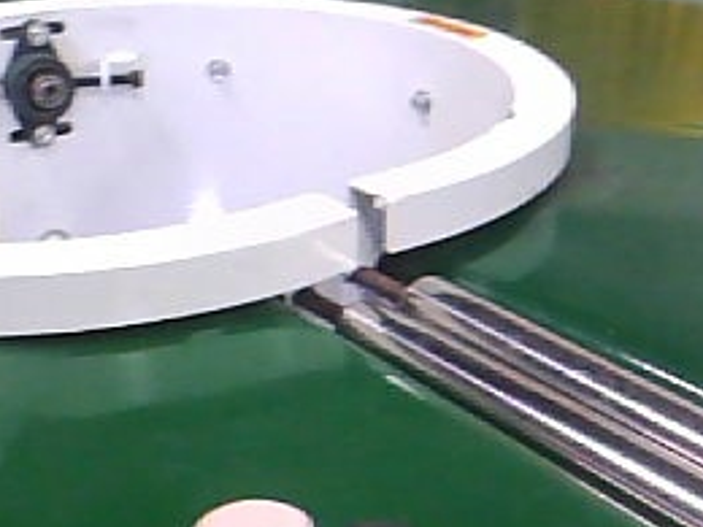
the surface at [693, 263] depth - 28.9 inches
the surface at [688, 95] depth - 40.2 inches
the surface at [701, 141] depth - 36.2 inches
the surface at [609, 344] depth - 25.5 inches
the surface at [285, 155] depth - 44.6 inches
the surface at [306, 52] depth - 43.9 inches
